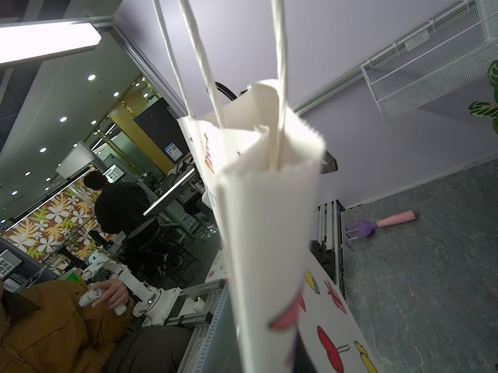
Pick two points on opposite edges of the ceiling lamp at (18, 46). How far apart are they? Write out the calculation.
True size ≈ 8.5 cm
Opposite edges: (16, 23), (21, 62)
Size in pixels = √((21 − 16)² + (62 − 23)²) = 39 px
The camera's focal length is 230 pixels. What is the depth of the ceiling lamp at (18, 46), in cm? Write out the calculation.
Distance from the camera = focal length × true size / size in pixels = 230 × 8.5 / 39 = 50.1 cm
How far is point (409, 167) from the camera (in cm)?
70.8
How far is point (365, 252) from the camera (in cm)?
65.0
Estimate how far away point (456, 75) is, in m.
0.451
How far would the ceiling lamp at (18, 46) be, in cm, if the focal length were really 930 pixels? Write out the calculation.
Distance from the camera = focal length × true size / size in pixels = 930 × 8.5 / 39 = 202.7 cm
